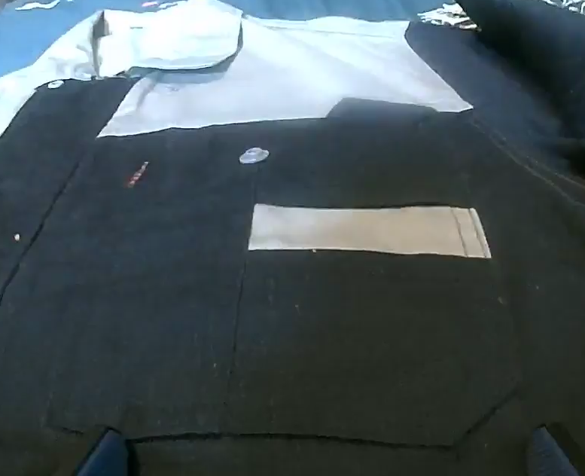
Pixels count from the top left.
* **distance camera to the point at [308, 389] (centimeters):** 11
* **the point at [38, 273] depth value (centimeters):** 15
* **depth reading for the point at [492, 337] (centimeters):** 12
* **the point at [525, 426] z-depth (centimeters):** 10
